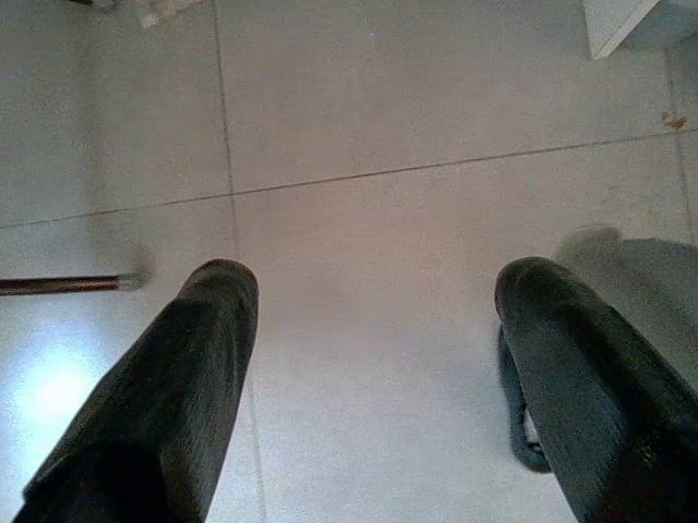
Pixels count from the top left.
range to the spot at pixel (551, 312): 77 mm.
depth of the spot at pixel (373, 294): 594 mm.
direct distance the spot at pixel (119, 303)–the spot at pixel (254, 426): 264 mm.
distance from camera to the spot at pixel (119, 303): 636 mm.
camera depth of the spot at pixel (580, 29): 577 mm.
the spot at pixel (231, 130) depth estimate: 631 mm.
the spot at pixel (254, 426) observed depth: 603 mm.
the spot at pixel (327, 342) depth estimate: 599 mm.
